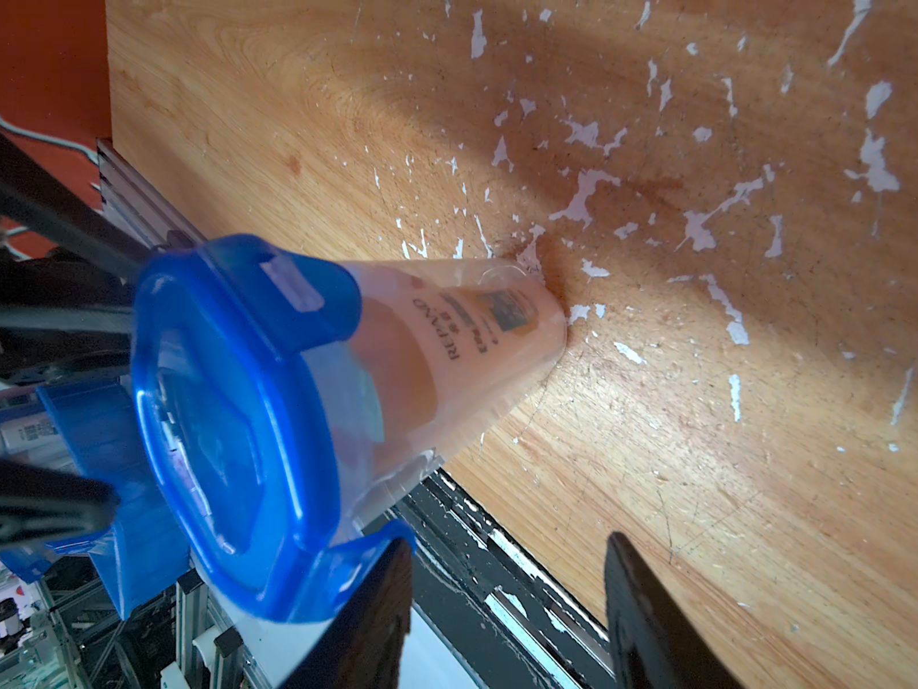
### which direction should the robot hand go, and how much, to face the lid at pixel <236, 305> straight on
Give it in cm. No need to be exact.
left by 6, then up by 6

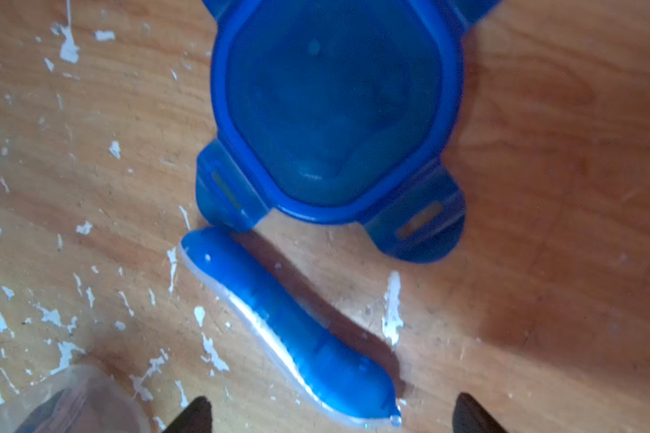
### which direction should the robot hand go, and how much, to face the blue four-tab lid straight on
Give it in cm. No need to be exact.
right by 0, then up by 9

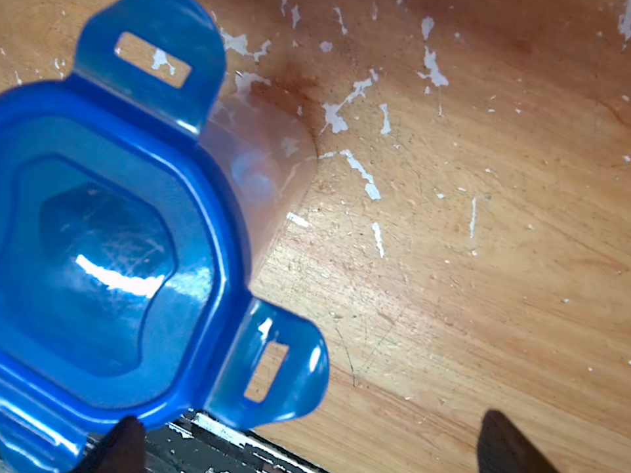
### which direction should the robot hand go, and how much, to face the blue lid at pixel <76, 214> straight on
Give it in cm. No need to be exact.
left by 6, then up by 4

